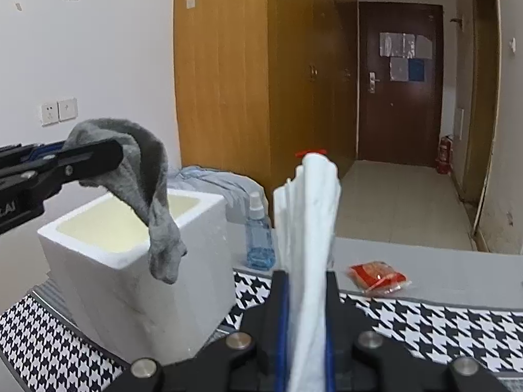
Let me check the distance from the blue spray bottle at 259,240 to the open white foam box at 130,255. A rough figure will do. Looks like 27 cm.
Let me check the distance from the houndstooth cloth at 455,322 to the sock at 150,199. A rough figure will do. Looks like 39 cm.
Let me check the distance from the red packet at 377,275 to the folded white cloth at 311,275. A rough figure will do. Looks like 36 cm.
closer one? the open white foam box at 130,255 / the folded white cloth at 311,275 The folded white cloth is nearer.
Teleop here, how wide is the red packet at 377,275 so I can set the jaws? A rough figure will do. Approximately 7 cm.
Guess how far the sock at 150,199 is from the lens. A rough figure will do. 20 cm.
